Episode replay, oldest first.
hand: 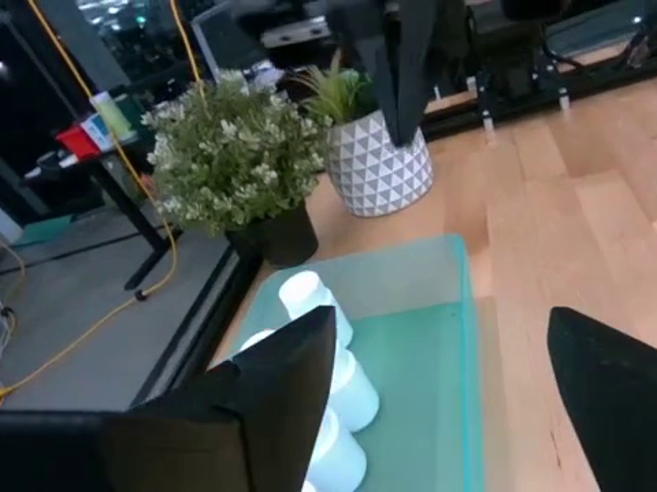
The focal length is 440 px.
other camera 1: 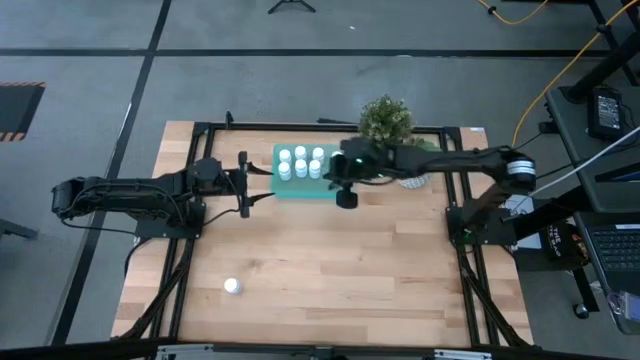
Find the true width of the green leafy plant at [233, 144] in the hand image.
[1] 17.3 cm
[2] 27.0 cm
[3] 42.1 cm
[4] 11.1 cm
1

